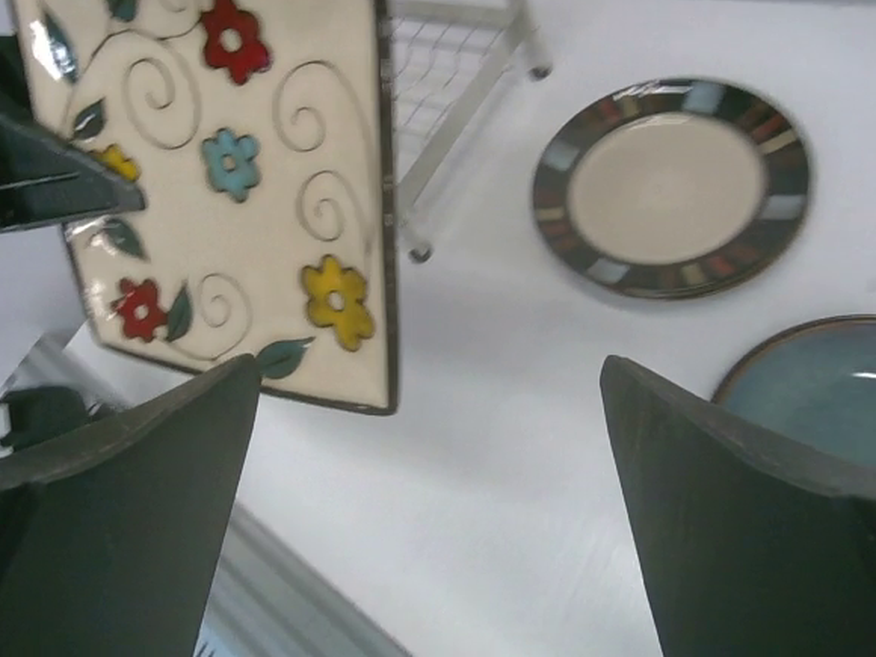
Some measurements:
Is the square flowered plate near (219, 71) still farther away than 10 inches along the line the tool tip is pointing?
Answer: No.
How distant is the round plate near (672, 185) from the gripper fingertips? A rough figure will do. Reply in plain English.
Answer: The distance separating the round plate near (672, 185) from the fingertips is 17 inches.
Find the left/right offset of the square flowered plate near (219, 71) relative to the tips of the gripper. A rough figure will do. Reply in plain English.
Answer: The lateral offset of the square flowered plate near (219, 71) from the gripper fingertips is 4 inches to the left.
